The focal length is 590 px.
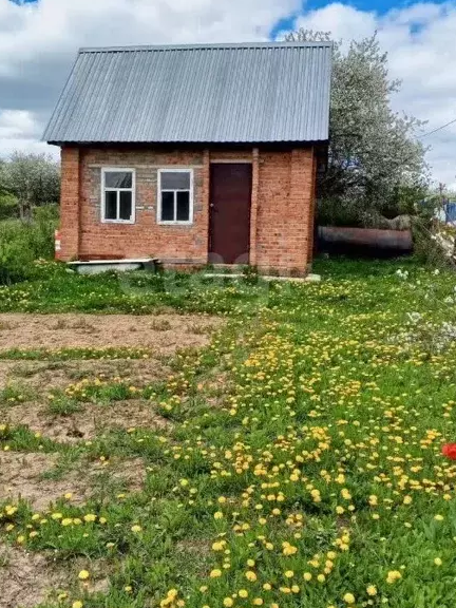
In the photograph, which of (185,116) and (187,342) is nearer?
(187,342)

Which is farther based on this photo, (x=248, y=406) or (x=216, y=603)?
(x=248, y=406)

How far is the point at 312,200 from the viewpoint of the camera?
50.6 ft

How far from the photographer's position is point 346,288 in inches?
474

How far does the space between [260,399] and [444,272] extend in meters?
9.43

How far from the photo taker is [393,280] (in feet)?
43.5

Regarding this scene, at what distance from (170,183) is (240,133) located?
2119mm

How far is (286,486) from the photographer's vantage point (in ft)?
12.8

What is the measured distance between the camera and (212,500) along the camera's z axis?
12.3 ft

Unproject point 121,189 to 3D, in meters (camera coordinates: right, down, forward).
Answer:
(-2.69, -2.90, 14.65)

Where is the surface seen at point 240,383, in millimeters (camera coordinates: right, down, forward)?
(122, 814, 6094)

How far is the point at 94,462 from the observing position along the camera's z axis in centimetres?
434

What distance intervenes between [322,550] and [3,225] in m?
18.9

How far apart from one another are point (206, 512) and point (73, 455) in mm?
1270

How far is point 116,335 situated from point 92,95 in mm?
9265

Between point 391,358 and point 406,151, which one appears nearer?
point 391,358

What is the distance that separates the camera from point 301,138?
1345cm

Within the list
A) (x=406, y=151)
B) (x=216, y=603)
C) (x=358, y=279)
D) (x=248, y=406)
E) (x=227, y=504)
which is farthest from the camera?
(x=406, y=151)

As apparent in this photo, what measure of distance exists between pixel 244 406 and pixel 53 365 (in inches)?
101

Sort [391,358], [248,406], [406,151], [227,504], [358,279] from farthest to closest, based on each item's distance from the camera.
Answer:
[406,151] > [358,279] > [391,358] > [248,406] > [227,504]

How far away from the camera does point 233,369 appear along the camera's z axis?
6529 millimetres

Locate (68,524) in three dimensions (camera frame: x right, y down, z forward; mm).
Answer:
(-914, 1254, 3387)

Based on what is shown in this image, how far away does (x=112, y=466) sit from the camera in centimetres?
427
